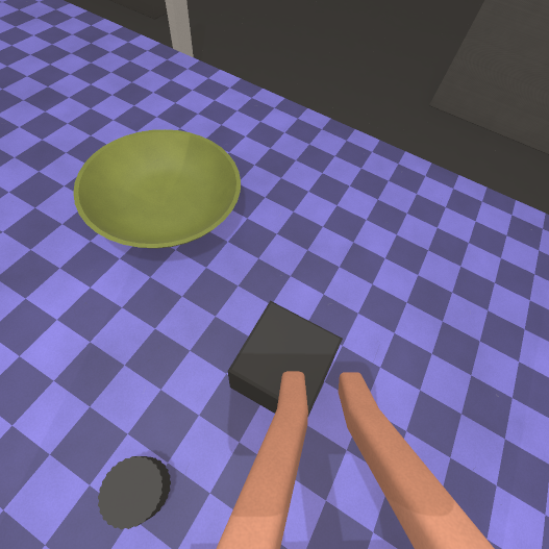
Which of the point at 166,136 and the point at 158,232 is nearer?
the point at 158,232

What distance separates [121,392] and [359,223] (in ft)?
0.647

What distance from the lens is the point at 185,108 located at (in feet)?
0.995

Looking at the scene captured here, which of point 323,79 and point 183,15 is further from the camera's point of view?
point 323,79

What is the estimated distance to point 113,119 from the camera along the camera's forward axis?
0.287 meters

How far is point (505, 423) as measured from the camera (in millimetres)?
189

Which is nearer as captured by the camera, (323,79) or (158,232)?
(158,232)

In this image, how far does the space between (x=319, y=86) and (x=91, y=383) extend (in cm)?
188.4

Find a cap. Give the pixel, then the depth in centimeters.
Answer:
[133, 492], 14.2 centimeters

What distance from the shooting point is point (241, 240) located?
0.236 metres

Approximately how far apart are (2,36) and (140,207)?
0.910 feet

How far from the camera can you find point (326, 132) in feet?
1.000

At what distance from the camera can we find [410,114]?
1.669 meters

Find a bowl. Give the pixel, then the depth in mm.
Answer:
(156,189), 247 mm

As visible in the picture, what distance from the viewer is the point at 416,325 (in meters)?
0.215

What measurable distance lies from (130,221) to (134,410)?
0.414 ft

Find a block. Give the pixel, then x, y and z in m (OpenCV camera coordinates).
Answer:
(281, 353), at (0.004, 0.037, 0.155)

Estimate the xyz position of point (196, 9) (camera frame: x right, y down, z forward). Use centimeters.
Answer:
(-47.3, -160.9, 199.8)

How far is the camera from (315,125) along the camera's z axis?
308 millimetres

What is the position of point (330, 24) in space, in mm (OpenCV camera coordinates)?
(355, -1577, 2065)
